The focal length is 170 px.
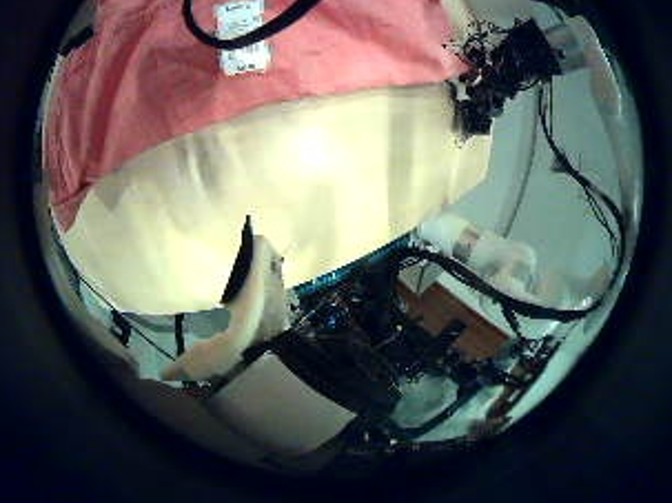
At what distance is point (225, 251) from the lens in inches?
7.66

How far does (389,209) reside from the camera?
0.911 ft

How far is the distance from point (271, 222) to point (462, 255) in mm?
404

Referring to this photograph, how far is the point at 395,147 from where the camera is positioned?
0.663ft

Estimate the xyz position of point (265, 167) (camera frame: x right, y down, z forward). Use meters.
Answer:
(-0.074, -0.080, 0.148)

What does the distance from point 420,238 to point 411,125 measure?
1.058 feet

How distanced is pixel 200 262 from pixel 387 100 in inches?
12.81

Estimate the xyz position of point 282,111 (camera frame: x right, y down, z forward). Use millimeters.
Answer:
(-54, -126, 116)

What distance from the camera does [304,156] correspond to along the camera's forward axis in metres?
0.157

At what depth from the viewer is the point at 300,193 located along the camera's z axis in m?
0.186

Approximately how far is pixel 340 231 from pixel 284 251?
84mm

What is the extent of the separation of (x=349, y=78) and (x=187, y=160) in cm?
18.6

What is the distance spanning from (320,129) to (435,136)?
9.16 inches

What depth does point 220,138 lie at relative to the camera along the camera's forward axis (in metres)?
0.111

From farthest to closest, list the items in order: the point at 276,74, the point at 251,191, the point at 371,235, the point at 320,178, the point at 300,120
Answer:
the point at 371,235 > the point at 320,178 > the point at 251,191 > the point at 300,120 > the point at 276,74

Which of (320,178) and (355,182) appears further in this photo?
(355,182)

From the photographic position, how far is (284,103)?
0.111m

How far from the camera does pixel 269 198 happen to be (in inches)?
6.82

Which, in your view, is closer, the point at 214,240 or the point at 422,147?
the point at 214,240

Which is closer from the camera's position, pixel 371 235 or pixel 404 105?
pixel 404 105

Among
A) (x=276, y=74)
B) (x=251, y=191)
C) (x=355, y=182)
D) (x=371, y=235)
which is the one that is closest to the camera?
(x=276, y=74)

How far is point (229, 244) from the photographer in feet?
0.627

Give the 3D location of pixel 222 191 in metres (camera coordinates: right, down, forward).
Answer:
(-0.117, -0.050, 0.146)
